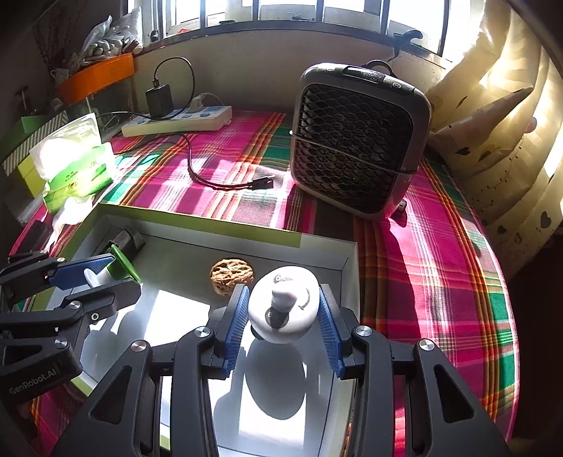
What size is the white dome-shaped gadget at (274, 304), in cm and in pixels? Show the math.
Actual span ≈ 3.6 cm
Endpoints: (248, 304), (318, 304)
Apparent span = 318 - 248 = 70 px
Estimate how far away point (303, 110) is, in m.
0.158
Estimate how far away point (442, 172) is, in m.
0.296
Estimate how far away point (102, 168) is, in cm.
21.6
